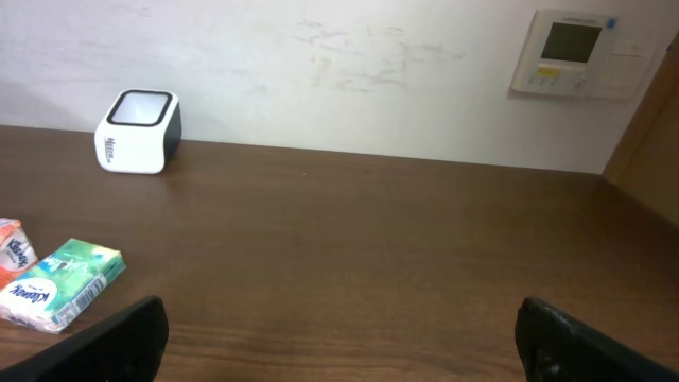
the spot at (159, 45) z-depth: 54.6 centimetres
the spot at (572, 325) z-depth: 7.4 centimetres
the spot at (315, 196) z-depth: 48.9 centimetres
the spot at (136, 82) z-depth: 57.2 centimetres
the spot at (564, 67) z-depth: 60.4 centimetres
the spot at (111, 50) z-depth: 54.6 centimetres
